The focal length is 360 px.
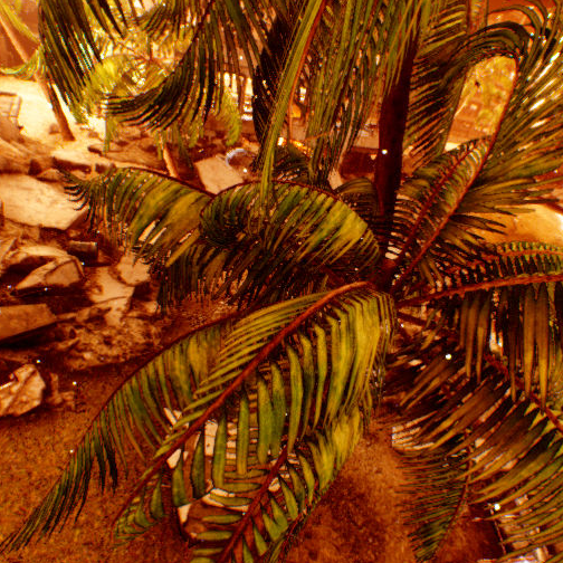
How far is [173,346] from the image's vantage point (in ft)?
7.94

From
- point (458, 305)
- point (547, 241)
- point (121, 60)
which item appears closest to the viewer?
point (458, 305)

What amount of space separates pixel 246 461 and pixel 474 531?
10.3m

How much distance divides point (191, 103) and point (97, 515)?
7774mm

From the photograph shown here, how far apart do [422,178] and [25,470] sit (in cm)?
892

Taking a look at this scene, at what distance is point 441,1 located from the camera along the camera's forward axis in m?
2.26

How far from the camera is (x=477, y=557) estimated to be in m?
8.14

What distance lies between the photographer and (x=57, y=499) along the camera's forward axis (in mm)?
2462

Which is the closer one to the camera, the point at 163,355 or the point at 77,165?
the point at 163,355

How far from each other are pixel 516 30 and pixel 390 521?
31.0ft

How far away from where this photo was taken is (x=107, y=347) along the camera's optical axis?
35.5ft

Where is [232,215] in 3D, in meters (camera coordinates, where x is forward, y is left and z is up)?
(1.85, 0.24, 0.35)

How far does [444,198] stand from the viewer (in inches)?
117

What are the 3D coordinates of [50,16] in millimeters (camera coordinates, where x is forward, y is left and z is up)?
(2844, 1769, 2055)

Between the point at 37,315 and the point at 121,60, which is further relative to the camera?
the point at 121,60

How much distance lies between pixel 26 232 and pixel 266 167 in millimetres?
14667

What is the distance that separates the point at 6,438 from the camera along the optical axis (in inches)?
313

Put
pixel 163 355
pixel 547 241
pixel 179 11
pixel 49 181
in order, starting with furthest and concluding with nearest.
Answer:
pixel 547 241 → pixel 49 181 → pixel 179 11 → pixel 163 355

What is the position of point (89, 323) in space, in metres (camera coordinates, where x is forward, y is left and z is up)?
(11.11, 5.66, -1.23)

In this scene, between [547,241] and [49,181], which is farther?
[547,241]

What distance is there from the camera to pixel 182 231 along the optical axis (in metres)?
2.31

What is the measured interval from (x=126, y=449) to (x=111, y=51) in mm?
11603

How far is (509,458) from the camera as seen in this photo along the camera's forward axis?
189cm
